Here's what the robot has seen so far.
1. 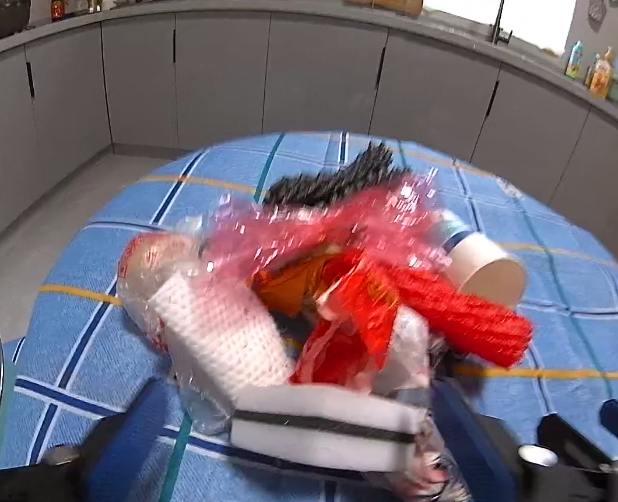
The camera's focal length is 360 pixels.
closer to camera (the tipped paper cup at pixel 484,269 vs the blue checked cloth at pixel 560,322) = tipped paper cup
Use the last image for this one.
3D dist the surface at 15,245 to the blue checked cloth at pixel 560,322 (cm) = 161
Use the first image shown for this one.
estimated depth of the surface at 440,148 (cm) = 132
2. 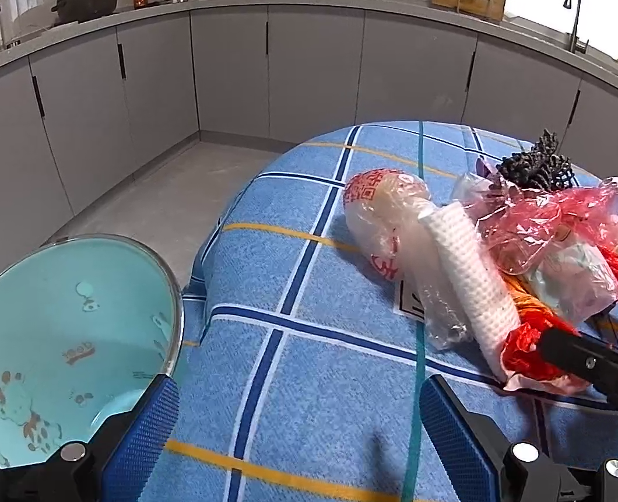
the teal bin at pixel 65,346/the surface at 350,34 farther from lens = surface at 350,34
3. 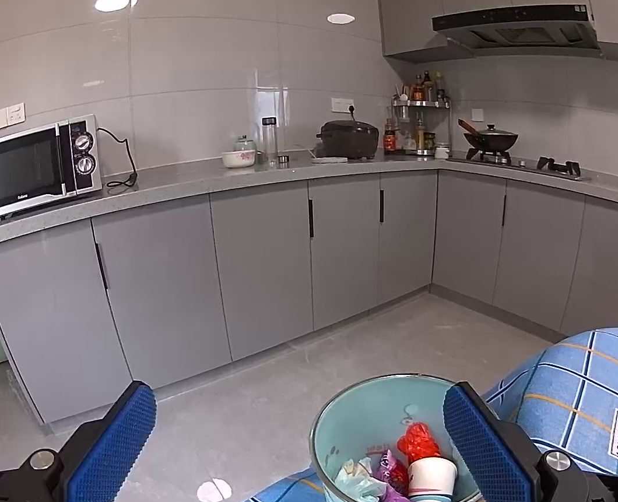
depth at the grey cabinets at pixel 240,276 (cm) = 127
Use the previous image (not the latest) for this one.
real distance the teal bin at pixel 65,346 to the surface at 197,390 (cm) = 24
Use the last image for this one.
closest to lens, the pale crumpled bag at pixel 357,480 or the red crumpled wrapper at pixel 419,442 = pale crumpled bag
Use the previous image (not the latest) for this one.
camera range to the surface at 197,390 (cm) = 17
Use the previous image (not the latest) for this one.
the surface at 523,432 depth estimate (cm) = 15
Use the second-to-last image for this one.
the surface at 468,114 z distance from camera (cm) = 124
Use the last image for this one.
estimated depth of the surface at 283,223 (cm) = 132
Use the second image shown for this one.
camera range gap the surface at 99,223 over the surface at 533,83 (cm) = 23
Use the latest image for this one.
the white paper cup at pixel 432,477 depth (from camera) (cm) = 37
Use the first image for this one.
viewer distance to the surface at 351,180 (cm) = 22
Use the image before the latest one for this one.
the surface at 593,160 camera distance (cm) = 108
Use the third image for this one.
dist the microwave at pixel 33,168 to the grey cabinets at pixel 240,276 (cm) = 82
